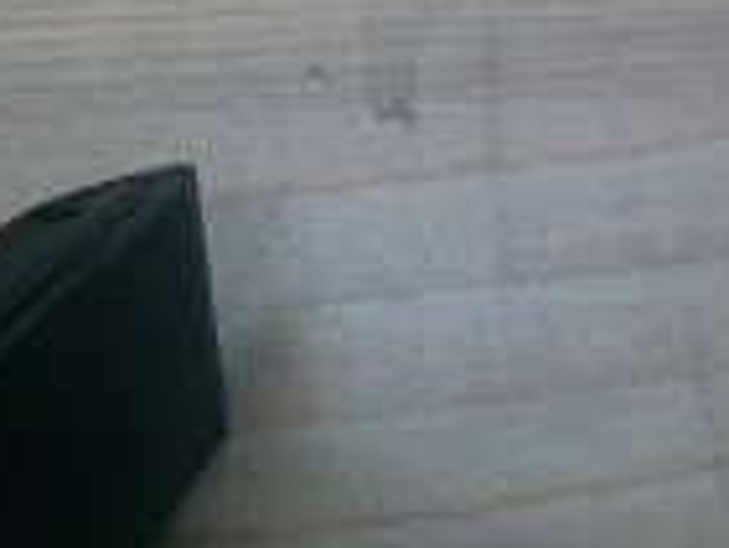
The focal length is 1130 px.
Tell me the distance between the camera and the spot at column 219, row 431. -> roughly 0.103 meters
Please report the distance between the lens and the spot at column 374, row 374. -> roughly 0.105 meters
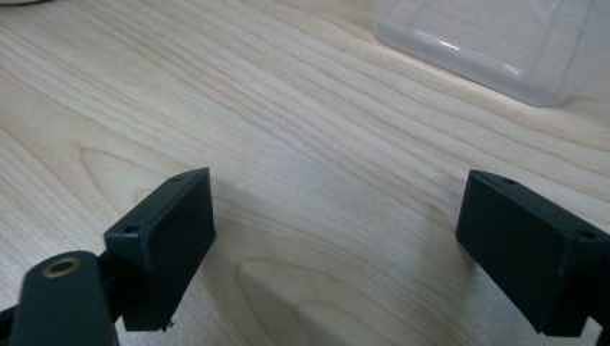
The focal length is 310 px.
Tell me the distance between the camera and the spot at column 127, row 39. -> roughly 0.154 meters
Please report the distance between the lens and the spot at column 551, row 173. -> roughly 0.117 meters
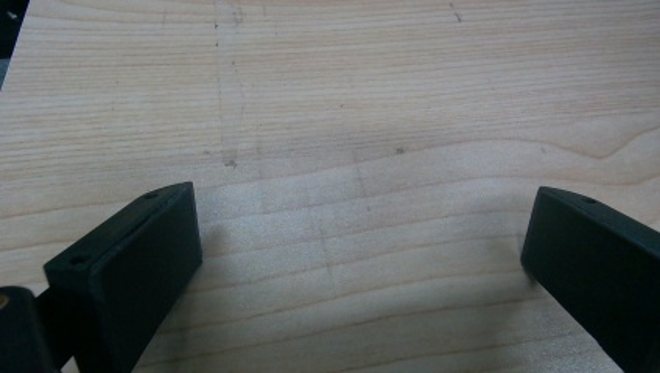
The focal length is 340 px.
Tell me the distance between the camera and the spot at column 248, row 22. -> roughly 0.139 meters
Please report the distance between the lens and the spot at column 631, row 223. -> roughly 0.067 meters
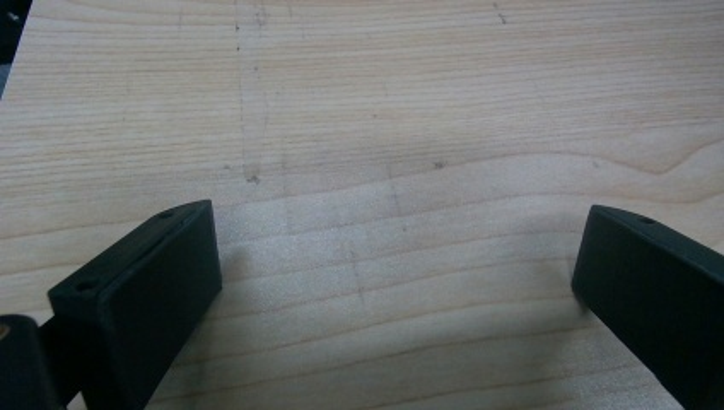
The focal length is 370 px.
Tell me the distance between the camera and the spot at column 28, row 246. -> roughly 0.103 meters
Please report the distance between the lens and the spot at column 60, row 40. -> roughly 0.136 meters
